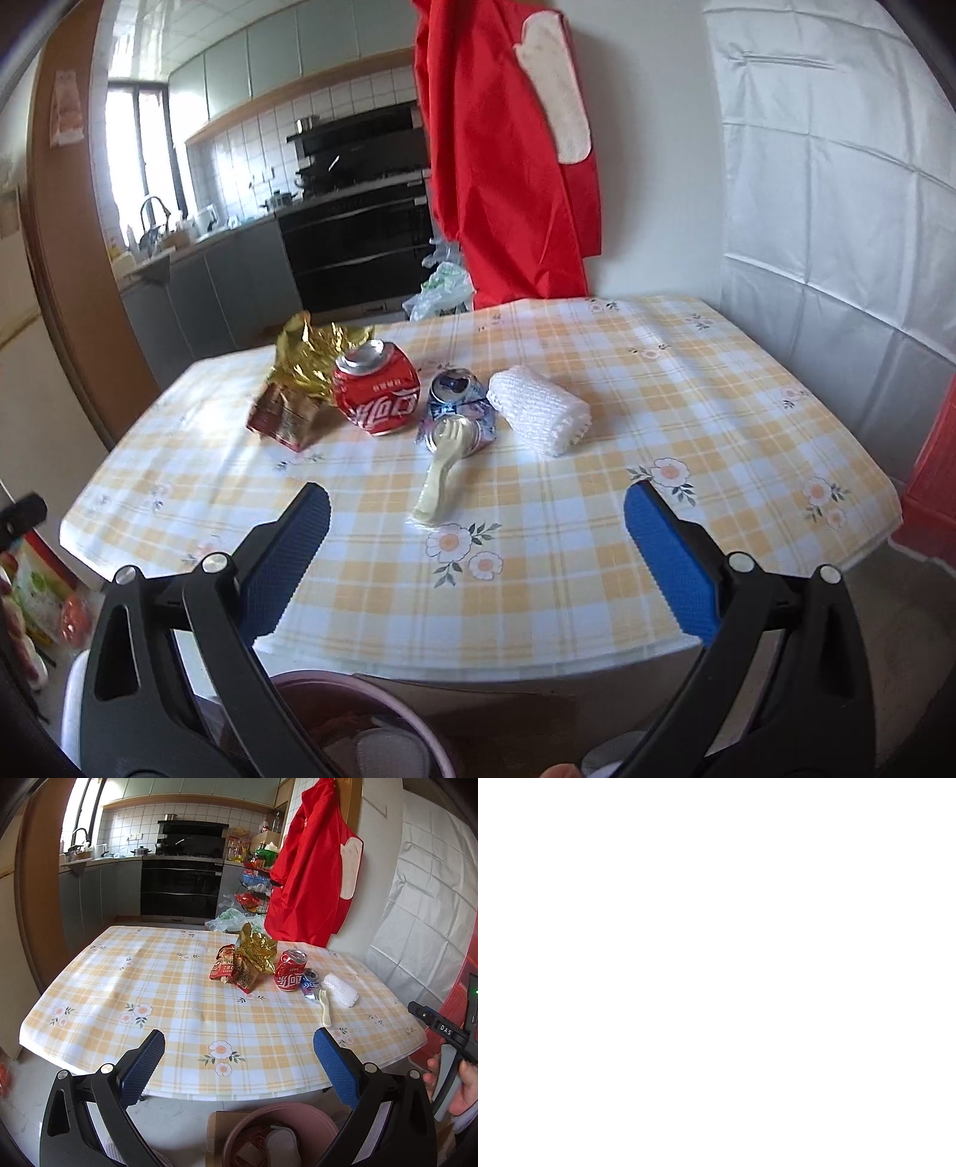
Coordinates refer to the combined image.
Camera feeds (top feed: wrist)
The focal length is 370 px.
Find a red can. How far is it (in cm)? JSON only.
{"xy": [377, 392], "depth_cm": 38.9}
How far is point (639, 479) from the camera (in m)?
0.31
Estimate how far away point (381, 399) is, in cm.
39.3
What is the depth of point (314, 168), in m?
1.91
